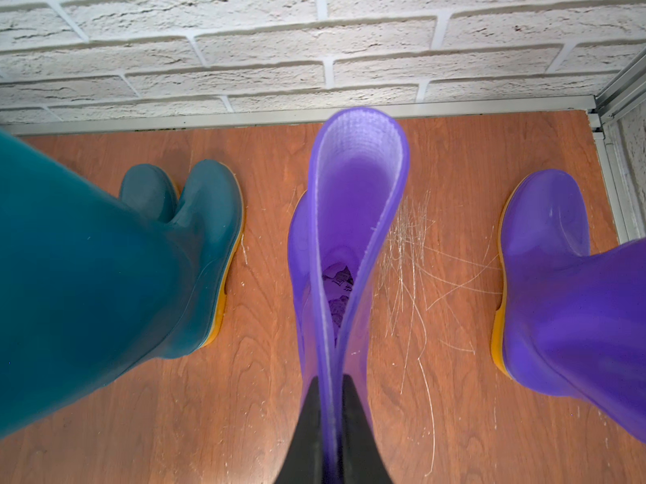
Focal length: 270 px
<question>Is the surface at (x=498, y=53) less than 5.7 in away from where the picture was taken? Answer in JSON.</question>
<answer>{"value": false}</answer>
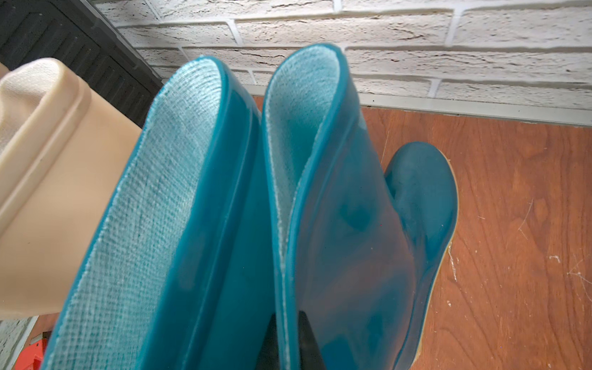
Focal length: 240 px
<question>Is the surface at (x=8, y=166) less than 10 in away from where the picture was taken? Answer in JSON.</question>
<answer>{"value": true}</answer>
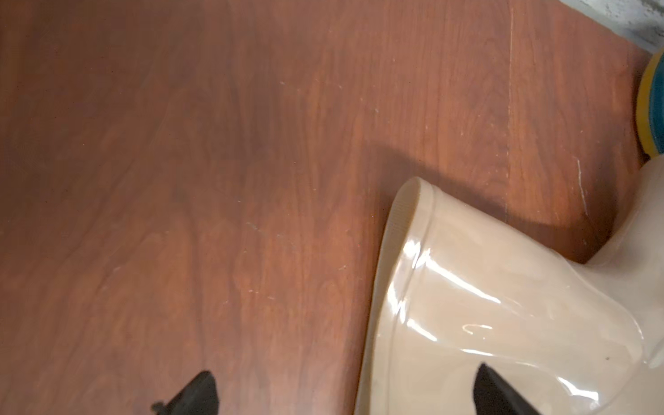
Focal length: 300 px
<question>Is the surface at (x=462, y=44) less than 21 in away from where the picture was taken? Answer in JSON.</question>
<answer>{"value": true}</answer>
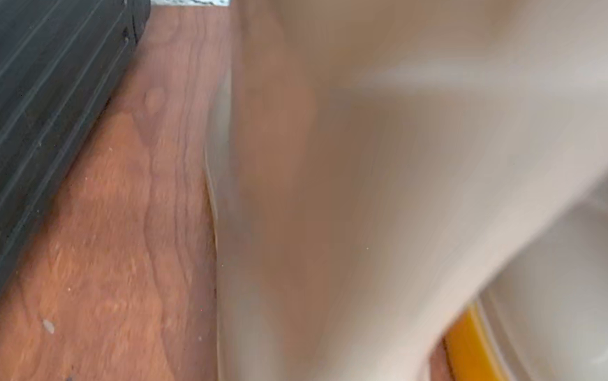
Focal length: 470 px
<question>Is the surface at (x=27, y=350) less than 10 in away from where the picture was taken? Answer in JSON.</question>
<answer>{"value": true}</answer>
